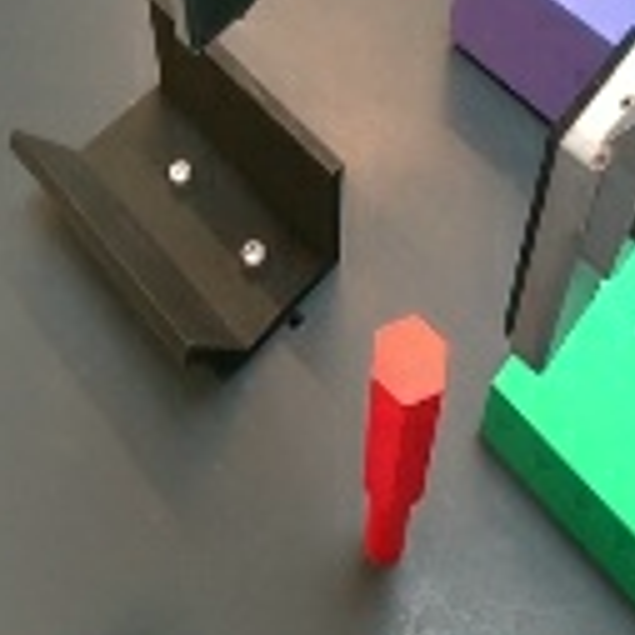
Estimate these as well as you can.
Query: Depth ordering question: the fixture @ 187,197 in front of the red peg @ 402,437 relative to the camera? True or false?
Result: false
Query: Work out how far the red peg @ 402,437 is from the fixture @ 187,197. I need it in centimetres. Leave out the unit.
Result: 17.8
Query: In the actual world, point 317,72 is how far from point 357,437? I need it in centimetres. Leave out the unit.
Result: 16.0
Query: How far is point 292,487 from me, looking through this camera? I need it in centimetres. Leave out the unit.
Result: 30.8
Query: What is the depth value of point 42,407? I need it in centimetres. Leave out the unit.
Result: 32.3
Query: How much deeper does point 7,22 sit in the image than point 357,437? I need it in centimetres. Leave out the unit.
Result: 10.7
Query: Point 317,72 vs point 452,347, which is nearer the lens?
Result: point 452,347
